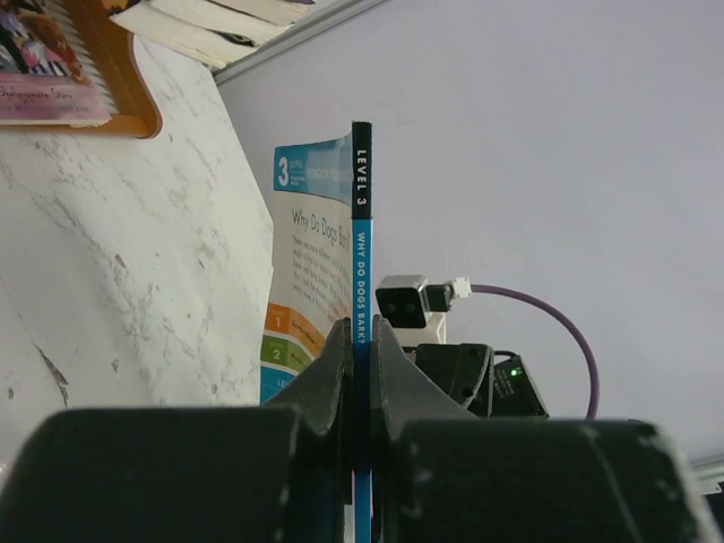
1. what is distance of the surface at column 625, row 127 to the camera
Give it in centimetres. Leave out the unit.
74.4
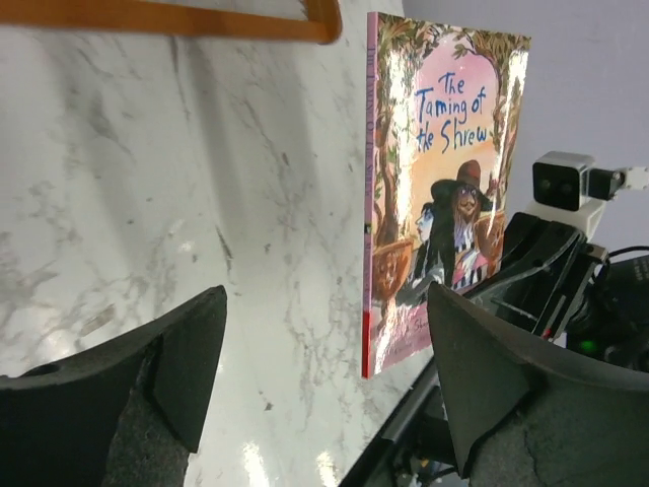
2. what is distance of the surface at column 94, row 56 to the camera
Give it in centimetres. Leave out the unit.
27.1
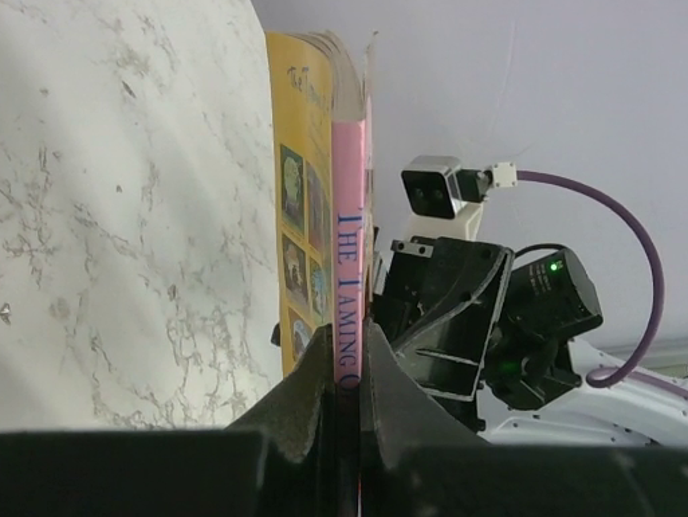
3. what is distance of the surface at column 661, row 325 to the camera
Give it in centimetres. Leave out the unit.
84.1
